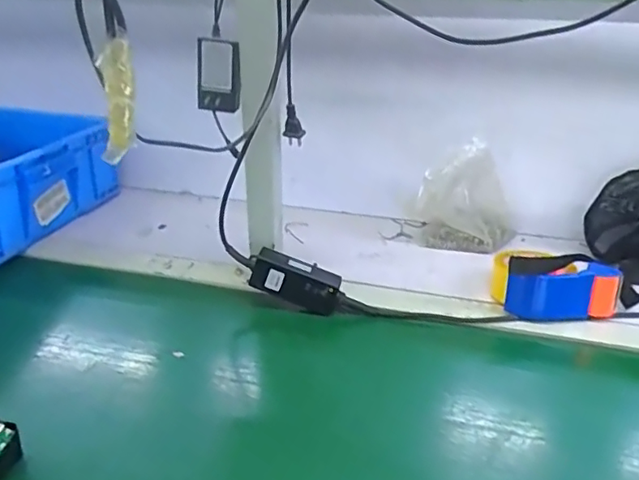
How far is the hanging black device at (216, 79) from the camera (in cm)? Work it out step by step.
Edges: (220, 38), (220, 111)
Actual size ≈ 9.0 cm
Apparent size = 111 - 38 = 73 px
Focal length ≈ 570 px
Distance = focal length × actual size / apparent size = 570 × 9.0 / 73 = 70.3 cm
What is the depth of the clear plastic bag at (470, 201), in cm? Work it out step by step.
Edges: (474, 137), (474, 252)
Actual size ≈ 18.1 cm
Apparent size = 252 - 137 = 115 px
Distance = focal length × actual size / apparent size = 570 × 18.1 / 115 = 89.7 cm
